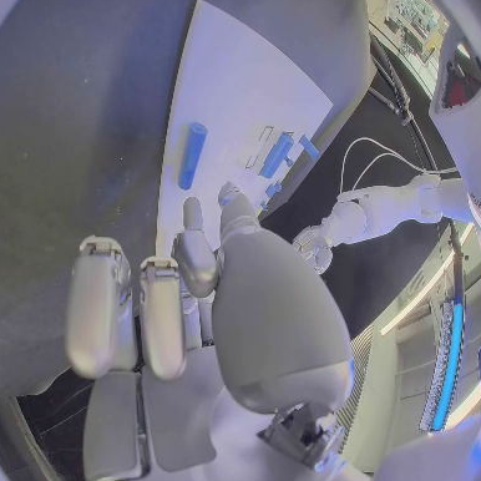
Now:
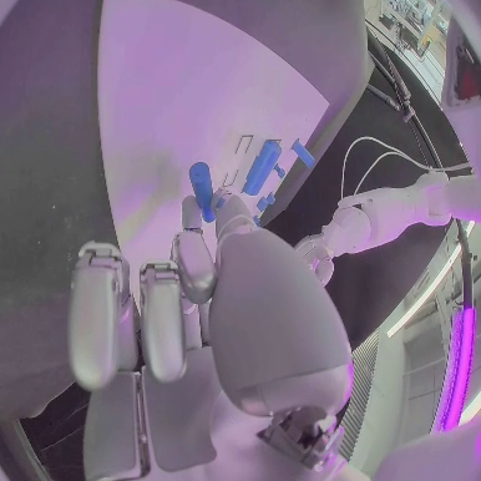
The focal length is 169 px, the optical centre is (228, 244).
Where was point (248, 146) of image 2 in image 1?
[269, 135]
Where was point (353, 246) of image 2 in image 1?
[349, 236]
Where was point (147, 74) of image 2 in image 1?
[214, 70]
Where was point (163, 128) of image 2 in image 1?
[215, 112]
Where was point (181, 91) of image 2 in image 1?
[231, 87]
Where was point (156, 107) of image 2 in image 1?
[214, 96]
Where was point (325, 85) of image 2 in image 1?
[330, 89]
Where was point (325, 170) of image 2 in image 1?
[326, 166]
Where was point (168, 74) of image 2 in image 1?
[226, 73]
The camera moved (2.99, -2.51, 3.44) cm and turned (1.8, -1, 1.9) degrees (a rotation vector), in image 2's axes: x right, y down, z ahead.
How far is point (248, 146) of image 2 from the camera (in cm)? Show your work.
Same point in image 1: (269, 135)
Lens distortion: too large to triangulate
Estimated depth ≈ 16.0 cm
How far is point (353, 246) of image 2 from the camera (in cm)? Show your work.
Same point in image 1: (349, 236)
Lens distortion: too large to triangulate
Estimated depth ≈ 32.5 cm
